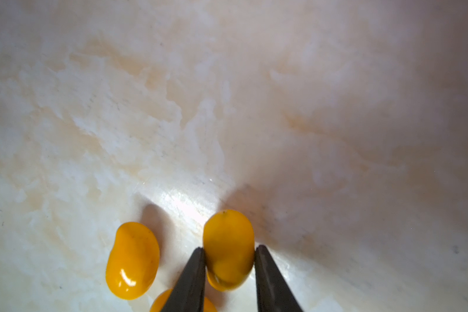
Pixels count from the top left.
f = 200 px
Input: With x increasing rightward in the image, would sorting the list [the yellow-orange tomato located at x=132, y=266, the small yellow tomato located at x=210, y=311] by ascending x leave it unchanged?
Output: yes
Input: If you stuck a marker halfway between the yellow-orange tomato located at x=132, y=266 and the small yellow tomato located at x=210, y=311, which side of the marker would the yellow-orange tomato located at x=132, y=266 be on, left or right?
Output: left
